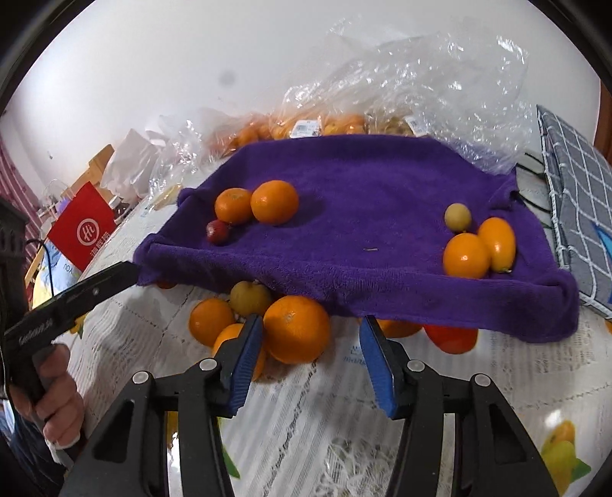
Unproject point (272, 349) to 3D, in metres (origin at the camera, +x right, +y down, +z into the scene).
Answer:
(-0.020, 0.049, 0.121)

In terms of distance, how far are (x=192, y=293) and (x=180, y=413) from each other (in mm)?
151

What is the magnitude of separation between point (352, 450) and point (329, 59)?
491 millimetres

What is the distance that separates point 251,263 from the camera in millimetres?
142

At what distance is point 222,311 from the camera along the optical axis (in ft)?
0.462

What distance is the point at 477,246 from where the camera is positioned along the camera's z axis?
0.121 m

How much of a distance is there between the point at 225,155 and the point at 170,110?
34.4 cm

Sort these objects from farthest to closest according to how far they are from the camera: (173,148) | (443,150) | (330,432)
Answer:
(173,148) > (443,150) > (330,432)

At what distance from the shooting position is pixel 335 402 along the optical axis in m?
0.111

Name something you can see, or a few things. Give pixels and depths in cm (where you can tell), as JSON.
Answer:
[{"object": "biggest orange", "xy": [296, 328], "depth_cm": 11.8}, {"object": "pale yellow fruit", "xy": [456, 216], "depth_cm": 15.4}, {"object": "red paper bag", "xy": [83, 230]}, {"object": "grey checked cloth", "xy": [573, 210]}, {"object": "small red fruit", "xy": [217, 230], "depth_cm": 20.2}, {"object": "purple towel", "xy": [362, 183], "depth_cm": 23.3}]

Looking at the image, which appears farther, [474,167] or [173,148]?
[173,148]

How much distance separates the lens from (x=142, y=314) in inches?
6.97

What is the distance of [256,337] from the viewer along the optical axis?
10.1 cm

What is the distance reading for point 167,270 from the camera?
0.611 feet

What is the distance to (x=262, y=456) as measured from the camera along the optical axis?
9.4 centimetres

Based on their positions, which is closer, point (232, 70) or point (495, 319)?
point (495, 319)

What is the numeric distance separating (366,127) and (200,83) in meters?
0.412

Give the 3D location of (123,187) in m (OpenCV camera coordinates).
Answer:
(-0.513, -0.198, 0.475)
